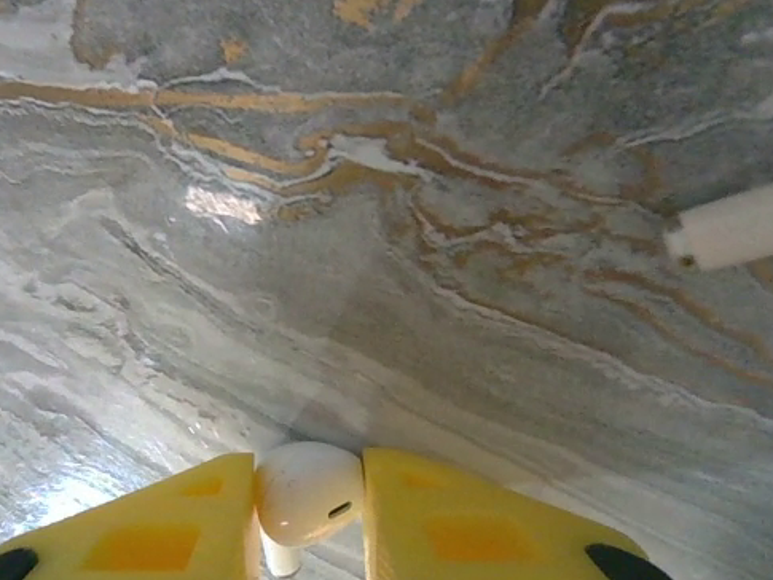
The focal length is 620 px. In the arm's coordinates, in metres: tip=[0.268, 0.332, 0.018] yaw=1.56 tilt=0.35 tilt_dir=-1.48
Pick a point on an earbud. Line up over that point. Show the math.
Earbud: pixel (308, 483)
Where the gripper would land: (311, 481)
Error right in the picture ≈ 0.001 m
Error up in the picture ≈ 0.004 m
Picture right, in the arm's axes = (cos(yaw), sin(yaw)) = (cos(1.56), sin(1.56)) = (0.011, 1.000)
Picture up, in the arm's axes = (-sin(yaw), cos(yaw)) = (-1.000, 0.011)
Move = error right · picture right + error up · picture up = 0.001 · (0.011, 1.000) + 0.004 · (-1.000, 0.011) = (-0.004, 0.001) m
Target = tip + move = (0.268, 0.332) + (-0.004, 0.001) = (0.264, 0.333) m
Distance to move = √((-0.004)² + 0.001²) = 0.004 m
Lined up to begin with (within 0.02 m)? 0.004 < 0.02, so yes
